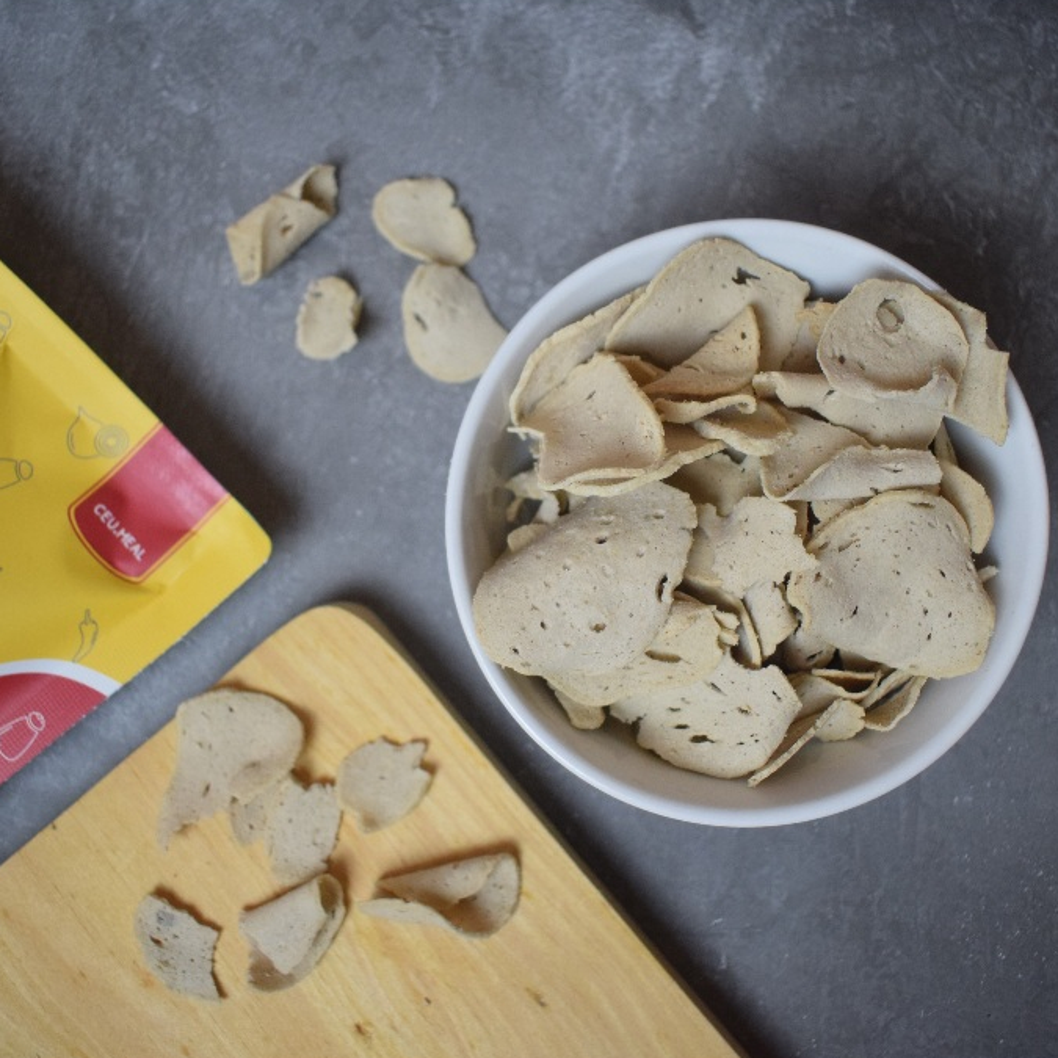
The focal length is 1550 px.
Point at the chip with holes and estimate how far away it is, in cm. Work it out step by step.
Location: (226, 754)
Opposite edges: (159, 844), (278, 701)
Apparent span = √((278 − 159)² + (844 − 701)²) = 186 px
Real span ≈ 5.2 cm
Depth = focal length × real span ÷ apparent span = 1550 × 5.2 ÷ 186 = 43.3 cm
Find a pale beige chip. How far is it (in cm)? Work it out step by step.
Location: (588, 585)
Opposite edges: (489, 655), (693, 510)
Apparent span = √((693 − 489)² + (655 − 510)²) = 250 px
Real span ≈ 5.8 cm
Depth = focal length × real span ÷ apparent span = 1550 × 5.8 ÷ 250 = 36.0 cm
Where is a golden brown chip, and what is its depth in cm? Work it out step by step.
Location: (282, 223)
Opposite edges: (235, 268), (336, 174)
Apparent span = √((336 − 235)² + (268 − 174)²) = 138 px
Real span ≈ 3.8 cm
Depth = focal length × real span ÷ apparent span = 1550 × 3.8 ÷ 138 = 42.7 cm
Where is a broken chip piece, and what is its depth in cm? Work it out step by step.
Location: (453, 895)
Opposite edges: (358, 905), (521, 886)
Apparent span = √((521 − 358)² + (905 − 886)²) = 164 px
Real span ≈ 4.5 cm
Depth = focal length × real span ÷ apparent span = 1550 × 4.5 ÷ 164 = 42.5 cm
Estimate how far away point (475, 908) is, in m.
0.431
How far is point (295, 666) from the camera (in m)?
0.433
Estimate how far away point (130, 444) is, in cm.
42.7
